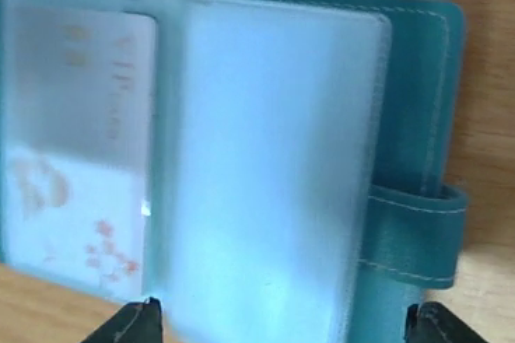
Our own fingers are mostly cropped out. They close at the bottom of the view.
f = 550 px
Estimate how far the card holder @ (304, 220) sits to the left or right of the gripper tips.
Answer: right by 0.2 inches
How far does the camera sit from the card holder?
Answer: approximately 5.0 inches
